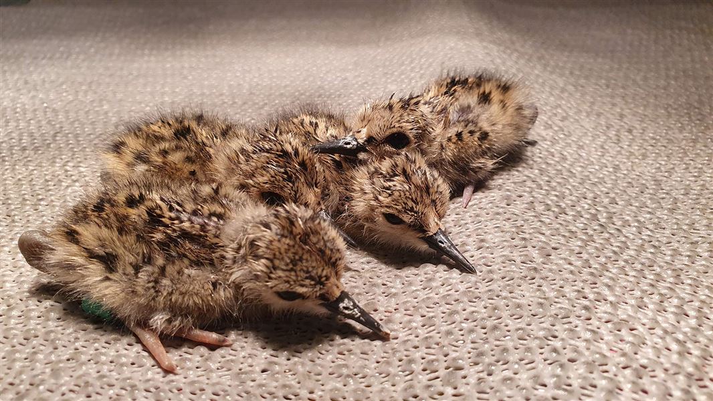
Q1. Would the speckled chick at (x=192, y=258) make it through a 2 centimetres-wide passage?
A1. no

